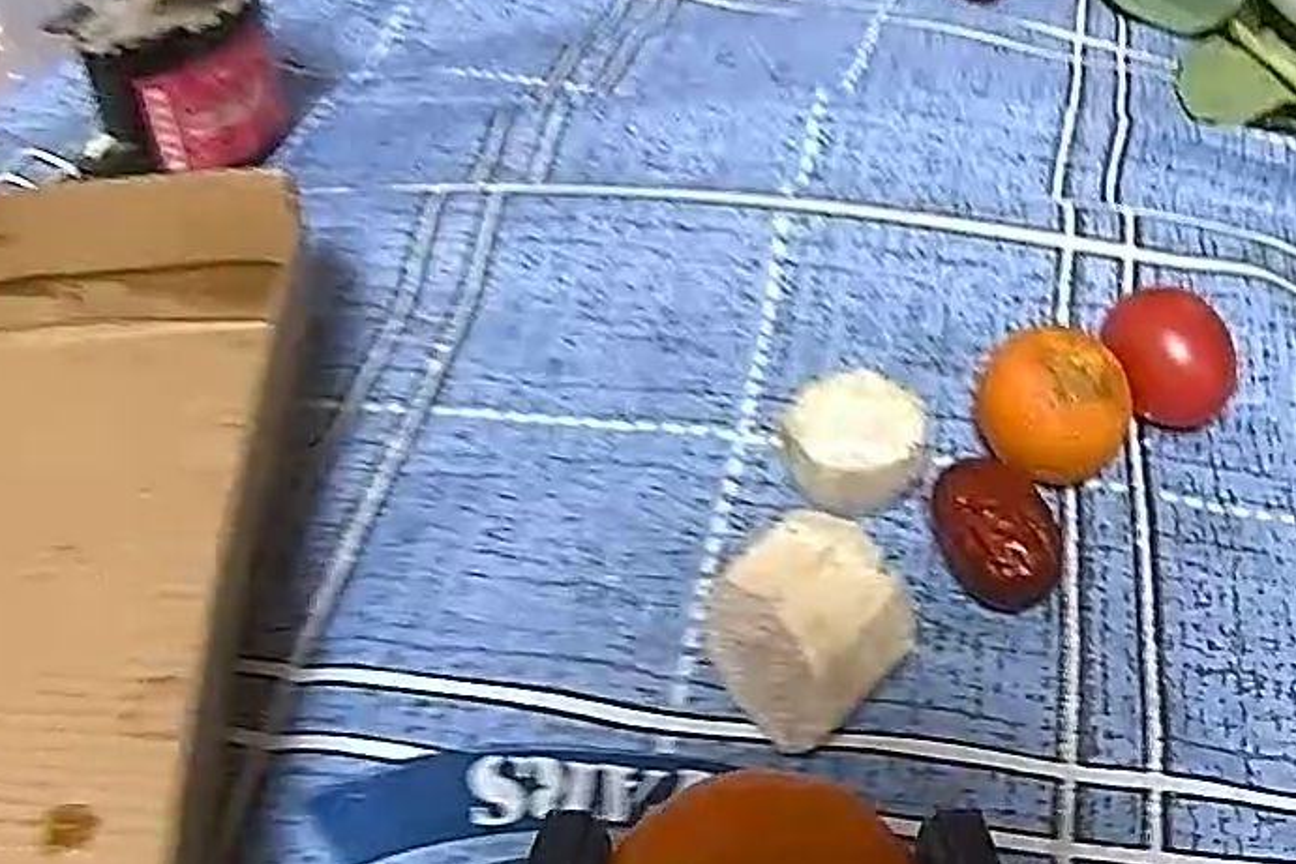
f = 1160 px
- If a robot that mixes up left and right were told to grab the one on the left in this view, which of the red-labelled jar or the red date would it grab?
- the red date
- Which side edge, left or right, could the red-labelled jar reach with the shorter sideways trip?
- left
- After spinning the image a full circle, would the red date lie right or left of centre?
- right
